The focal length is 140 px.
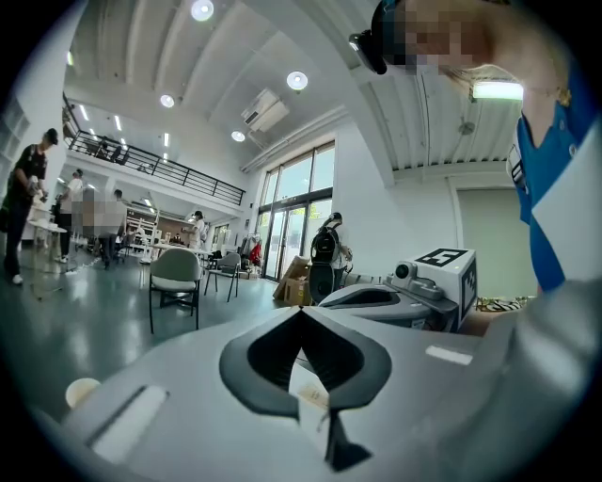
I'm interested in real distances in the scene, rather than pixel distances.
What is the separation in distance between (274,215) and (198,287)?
4020mm

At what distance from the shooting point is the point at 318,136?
151.80 inches

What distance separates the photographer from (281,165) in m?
5.362

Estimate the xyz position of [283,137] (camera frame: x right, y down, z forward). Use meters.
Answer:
(-0.575, -3.478, 4.390)

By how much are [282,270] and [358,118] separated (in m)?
3.975

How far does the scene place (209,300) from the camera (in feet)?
6.191

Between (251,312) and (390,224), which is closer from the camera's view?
(251,312)

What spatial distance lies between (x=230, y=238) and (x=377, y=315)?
705.7 centimetres

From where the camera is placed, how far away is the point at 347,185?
2961mm

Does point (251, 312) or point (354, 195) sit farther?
point (354, 195)

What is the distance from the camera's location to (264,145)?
17.198 ft

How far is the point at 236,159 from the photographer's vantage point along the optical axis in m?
5.877

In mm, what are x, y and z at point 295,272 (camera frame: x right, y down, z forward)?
(-81, 695, 2693)

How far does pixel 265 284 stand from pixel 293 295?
5.307 ft

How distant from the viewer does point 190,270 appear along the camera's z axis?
3.405 ft

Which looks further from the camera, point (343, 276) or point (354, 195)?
point (354, 195)

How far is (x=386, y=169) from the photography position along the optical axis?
194.4 cm

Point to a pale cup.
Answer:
[80, 391]
